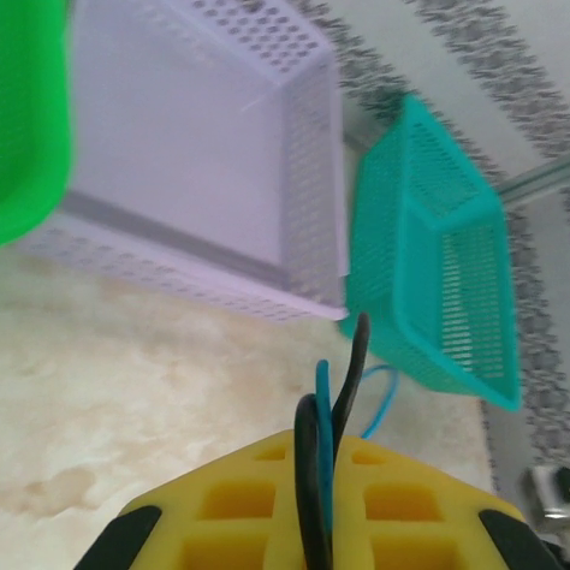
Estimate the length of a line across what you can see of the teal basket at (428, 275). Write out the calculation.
True span ≈ 36.5 cm
Edges: (409, 96), (433, 389)
Span in the image = √((433 − 409)² + (389 − 96)²) = 294 px
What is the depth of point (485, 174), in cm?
80.7
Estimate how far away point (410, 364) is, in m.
0.532
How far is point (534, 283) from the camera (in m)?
0.782
